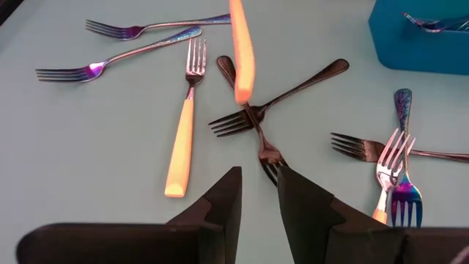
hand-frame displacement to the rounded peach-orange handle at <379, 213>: 0.122 m right / 0.088 m down / 0.084 m forward
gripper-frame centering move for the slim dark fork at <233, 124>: 0.014 m left / 0.025 m down
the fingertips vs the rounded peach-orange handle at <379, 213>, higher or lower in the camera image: higher
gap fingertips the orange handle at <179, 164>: 0.138 m
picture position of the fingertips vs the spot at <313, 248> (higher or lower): higher
